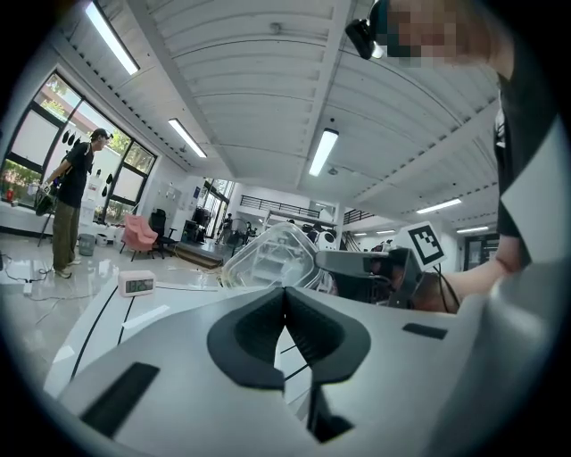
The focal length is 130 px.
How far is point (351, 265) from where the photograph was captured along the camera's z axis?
16.1 centimetres

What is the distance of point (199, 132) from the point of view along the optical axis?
7.122ft

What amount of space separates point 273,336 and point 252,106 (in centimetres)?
236.4

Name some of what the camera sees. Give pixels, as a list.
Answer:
- clear lid (268, 259)

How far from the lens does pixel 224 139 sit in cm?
238.7

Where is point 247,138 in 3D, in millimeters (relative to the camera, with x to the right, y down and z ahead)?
(-697, -1672, 2289)

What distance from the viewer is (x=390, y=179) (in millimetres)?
2391

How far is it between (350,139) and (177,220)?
4716 mm

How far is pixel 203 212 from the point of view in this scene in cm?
409.4

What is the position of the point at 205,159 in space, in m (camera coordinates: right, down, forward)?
(-2.174, -1.845, 3.225)

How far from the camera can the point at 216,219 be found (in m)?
4.178

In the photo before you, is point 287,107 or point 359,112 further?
point 287,107

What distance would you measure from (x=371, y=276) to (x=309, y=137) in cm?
226.0

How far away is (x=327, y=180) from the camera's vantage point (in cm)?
323.0

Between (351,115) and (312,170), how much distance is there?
121.0 centimetres

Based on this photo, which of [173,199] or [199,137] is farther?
[173,199]

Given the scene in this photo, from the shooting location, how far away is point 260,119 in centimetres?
177.3

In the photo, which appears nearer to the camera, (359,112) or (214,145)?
(359,112)
